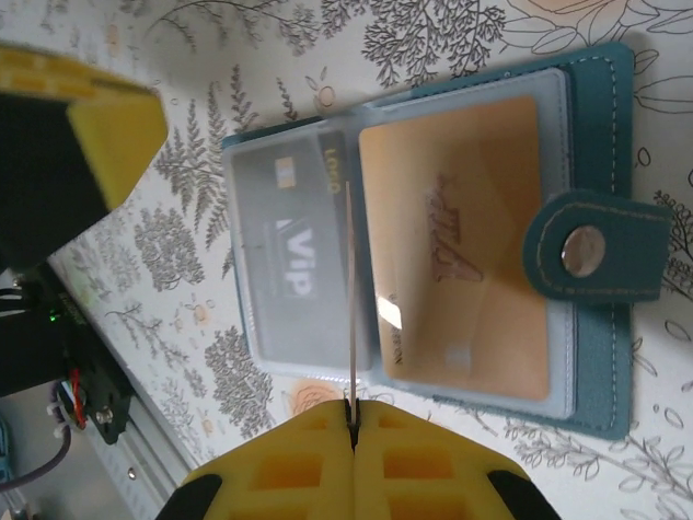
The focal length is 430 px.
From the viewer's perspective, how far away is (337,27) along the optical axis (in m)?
0.155

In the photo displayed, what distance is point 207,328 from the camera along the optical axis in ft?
0.792

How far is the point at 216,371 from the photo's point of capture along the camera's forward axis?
0.243 m

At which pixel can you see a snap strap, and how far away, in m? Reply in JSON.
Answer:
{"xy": [591, 251], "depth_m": 0.081}

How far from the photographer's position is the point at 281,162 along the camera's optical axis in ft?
0.520

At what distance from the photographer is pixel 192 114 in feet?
0.713

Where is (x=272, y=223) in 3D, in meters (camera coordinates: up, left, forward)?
(0.014, 0.029, 0.165)

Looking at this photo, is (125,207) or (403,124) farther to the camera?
(125,207)

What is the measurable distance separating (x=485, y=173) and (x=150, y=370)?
0.267 metres

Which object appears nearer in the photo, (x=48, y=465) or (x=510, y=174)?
(x=510, y=174)

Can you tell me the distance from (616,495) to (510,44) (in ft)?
0.436

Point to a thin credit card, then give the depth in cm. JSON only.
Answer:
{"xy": [351, 304], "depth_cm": 14.8}

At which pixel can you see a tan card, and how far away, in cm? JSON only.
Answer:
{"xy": [461, 261], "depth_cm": 12.7}

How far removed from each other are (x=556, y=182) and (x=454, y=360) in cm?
6.1

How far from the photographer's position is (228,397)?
0.240 meters

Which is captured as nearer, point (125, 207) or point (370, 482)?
point (370, 482)

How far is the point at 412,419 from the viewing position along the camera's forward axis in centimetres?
8.0

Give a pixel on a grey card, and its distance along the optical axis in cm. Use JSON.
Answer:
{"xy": [288, 261], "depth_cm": 16.4}

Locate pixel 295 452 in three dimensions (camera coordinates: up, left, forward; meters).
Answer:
(-0.031, 0.008, 0.070)

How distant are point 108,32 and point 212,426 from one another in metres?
0.246

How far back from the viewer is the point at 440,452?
69 millimetres
